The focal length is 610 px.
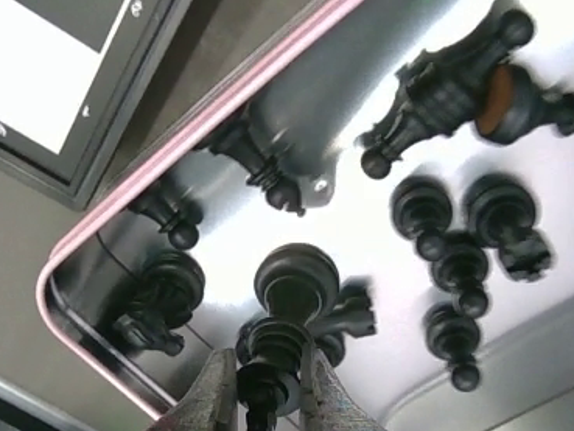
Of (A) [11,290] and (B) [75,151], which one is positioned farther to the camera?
(A) [11,290]

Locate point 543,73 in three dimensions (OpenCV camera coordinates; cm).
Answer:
(7.9, -4.3, 19.3)

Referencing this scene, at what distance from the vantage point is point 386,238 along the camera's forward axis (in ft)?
0.72

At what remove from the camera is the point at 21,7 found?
0.586 ft

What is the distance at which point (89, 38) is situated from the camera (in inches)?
7.13

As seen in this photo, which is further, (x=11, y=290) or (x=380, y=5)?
(x=11, y=290)

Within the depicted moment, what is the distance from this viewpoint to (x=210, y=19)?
195mm

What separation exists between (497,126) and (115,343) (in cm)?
13.6

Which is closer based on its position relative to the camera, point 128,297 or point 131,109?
point 131,109

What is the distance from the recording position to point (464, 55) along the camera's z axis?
0.592ft

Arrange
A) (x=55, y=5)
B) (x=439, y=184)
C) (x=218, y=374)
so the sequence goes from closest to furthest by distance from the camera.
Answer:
(x=218, y=374)
(x=55, y=5)
(x=439, y=184)

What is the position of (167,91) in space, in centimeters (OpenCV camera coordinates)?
(-3.9, -4.0, 20.4)

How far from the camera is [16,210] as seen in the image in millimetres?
230

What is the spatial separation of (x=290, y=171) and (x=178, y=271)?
55 millimetres

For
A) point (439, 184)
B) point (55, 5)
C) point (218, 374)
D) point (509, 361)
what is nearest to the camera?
point (218, 374)

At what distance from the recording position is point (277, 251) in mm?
182

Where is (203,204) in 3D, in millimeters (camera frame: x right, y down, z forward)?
(-30, -3, 218)

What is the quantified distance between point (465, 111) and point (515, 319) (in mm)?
95

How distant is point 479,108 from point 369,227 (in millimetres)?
59

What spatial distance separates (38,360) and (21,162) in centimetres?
10.5

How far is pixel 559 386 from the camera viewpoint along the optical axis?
24.4cm

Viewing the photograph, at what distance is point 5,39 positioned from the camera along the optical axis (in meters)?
0.18
